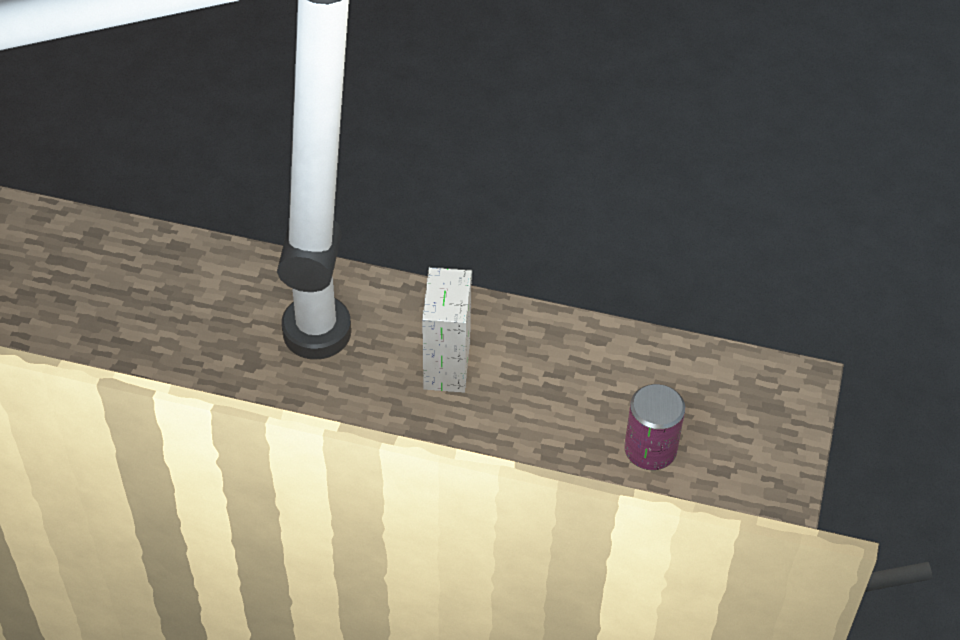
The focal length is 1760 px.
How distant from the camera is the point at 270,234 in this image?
349.9cm

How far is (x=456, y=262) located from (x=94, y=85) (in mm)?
910

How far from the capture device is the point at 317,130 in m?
2.192

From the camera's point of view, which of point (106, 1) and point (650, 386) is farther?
point (650, 386)

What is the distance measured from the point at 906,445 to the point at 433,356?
1.151 m

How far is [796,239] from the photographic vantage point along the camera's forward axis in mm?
3515

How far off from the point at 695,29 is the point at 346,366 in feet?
5.447

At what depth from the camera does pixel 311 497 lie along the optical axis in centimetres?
184.2

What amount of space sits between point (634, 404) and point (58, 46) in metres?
1.961

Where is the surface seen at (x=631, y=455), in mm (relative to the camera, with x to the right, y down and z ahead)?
(209, 187, 2430)

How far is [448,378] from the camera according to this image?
2.490 m

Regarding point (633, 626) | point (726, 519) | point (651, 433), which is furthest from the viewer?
point (651, 433)

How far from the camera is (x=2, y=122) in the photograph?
367.5 cm

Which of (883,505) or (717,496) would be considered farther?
(883,505)

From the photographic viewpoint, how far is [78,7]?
2085 mm

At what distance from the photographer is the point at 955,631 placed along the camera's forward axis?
117.46 inches

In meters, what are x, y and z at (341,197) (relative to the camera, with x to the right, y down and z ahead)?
(-0.280, -0.248, 3.563)
